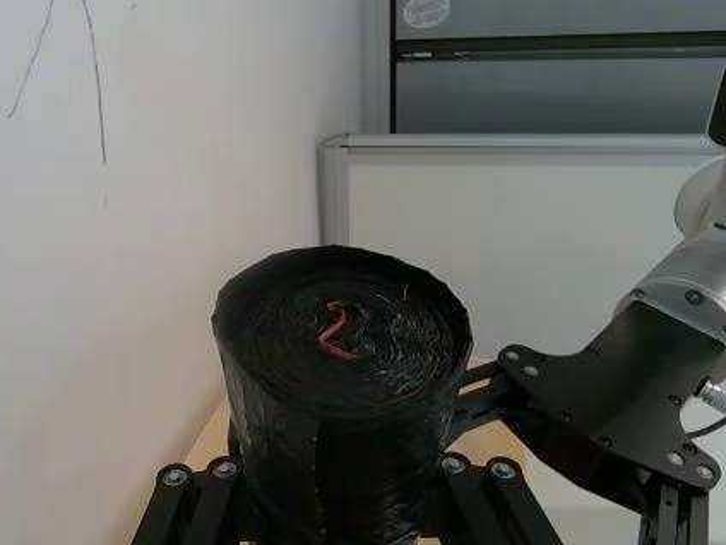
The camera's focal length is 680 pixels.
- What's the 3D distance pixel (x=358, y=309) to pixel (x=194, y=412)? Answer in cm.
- 46 cm
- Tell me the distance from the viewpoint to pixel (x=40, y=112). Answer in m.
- 0.36 m
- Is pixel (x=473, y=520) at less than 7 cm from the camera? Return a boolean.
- False
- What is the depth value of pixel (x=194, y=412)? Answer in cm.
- 56 cm
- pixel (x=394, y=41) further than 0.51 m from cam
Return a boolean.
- True
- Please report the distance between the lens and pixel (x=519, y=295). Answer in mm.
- 898 mm
